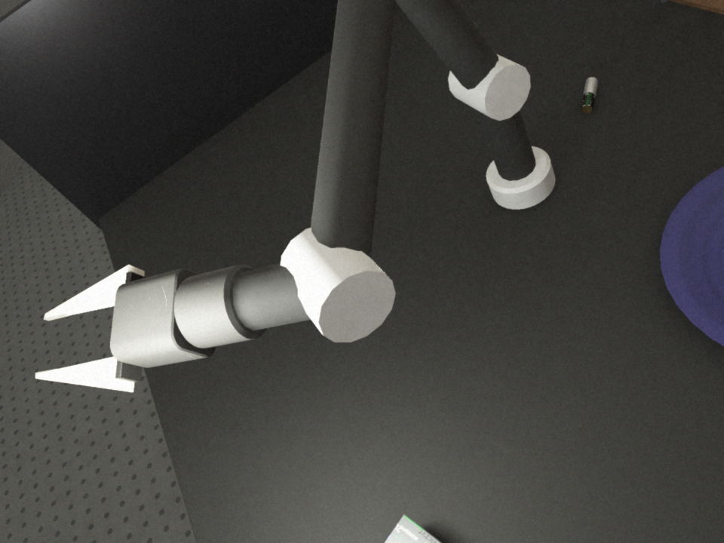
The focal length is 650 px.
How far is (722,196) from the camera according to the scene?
2.062ft

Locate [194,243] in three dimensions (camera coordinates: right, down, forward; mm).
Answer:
(-248, -41, 960)

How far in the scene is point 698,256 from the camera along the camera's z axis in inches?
23.80

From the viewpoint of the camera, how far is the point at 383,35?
1.530 feet

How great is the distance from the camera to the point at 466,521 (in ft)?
1.836

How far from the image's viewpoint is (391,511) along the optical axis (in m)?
0.592

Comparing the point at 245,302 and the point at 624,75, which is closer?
the point at 245,302

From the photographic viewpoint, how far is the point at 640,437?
0.542 meters

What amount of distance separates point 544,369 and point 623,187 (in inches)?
9.10

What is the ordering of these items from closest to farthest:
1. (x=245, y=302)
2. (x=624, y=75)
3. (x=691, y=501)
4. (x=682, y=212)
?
(x=245, y=302)
(x=691, y=501)
(x=682, y=212)
(x=624, y=75)

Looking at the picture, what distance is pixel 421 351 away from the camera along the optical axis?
2.240 ft

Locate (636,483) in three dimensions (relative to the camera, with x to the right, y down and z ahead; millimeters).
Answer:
(221, 170, 522)

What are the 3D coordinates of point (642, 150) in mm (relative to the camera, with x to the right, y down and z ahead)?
(311, -134, 719)

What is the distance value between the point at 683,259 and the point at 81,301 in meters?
0.540

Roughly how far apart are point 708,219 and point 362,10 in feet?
1.288

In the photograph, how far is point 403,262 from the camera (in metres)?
0.768

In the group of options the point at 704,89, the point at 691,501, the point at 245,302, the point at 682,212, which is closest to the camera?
the point at 245,302

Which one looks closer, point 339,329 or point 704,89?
point 339,329

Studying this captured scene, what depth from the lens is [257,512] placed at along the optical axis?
2.131ft

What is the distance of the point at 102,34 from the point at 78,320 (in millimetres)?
1755

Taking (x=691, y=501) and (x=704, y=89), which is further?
(x=704, y=89)

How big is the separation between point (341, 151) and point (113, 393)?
195.8cm

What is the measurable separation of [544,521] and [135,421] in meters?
1.747
